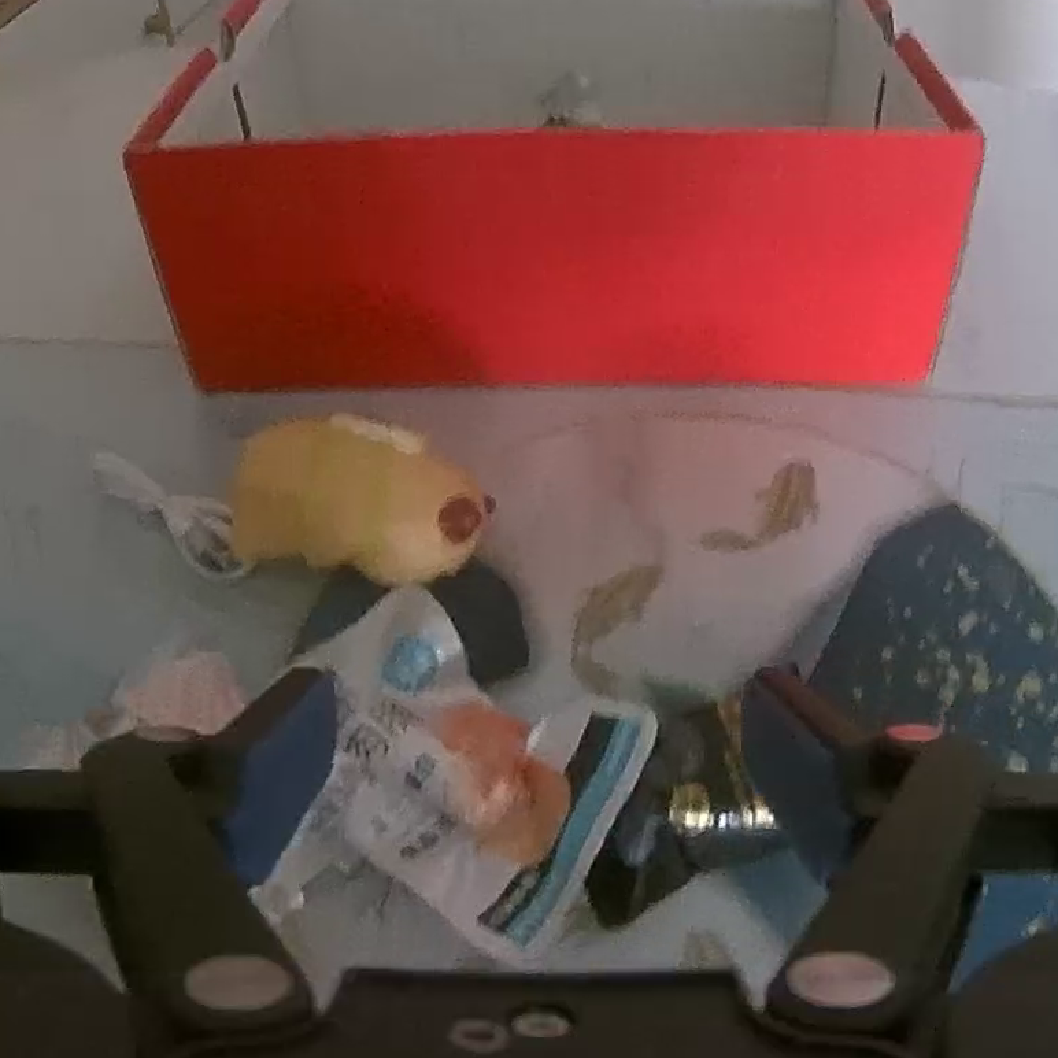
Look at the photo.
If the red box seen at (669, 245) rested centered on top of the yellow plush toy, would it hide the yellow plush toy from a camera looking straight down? yes
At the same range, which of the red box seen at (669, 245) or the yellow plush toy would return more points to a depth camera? the red box
